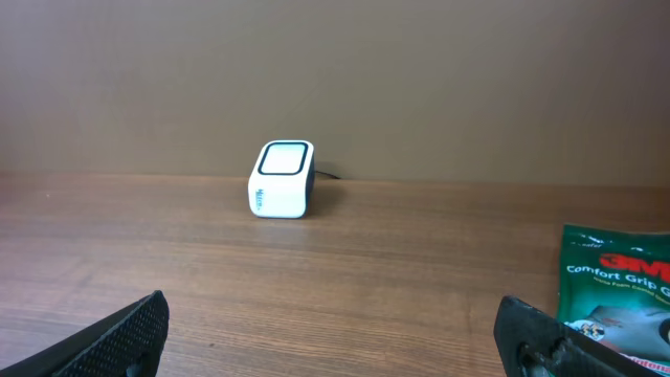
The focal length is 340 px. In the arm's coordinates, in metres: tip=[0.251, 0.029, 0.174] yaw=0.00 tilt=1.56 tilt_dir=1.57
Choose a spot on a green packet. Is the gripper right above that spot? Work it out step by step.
Green packet: at (615, 262)
Going straight down, the gripper lands: below the picture
Error right in the picture ~ 0.300 m
Error up in the picture ~ 0.226 m
Picture right, in the arm's axes = (cos(yaw), sin(yaw)) = (cos(0.00), sin(0.00)) = (1.000, 0.000)
Picture up, in the arm's axes = (-sin(yaw), cos(yaw)) = (0.000, 1.000)
Move = error right * picture right + error up * picture up = 0.300 * (1.000, 0.000) + 0.226 * (0.000, 1.000) = (0.300, 0.226) m
Goal = tip + move = (0.251, 0.029) + (0.300, 0.226) = (0.551, 0.255) m
Distance to move = sqrt(0.300**2 + 0.226**2) = 0.376 m
Lined up (within 0.02 m)? 0.376 >= 0.02, so no
